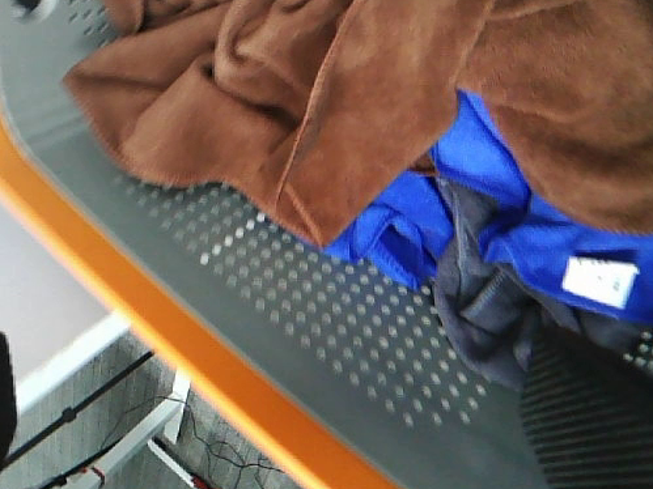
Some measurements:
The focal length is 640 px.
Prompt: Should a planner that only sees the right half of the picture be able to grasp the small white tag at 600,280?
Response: Yes.

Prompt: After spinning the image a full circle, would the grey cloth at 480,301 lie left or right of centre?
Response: Right.

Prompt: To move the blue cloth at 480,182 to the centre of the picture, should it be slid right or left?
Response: Left.

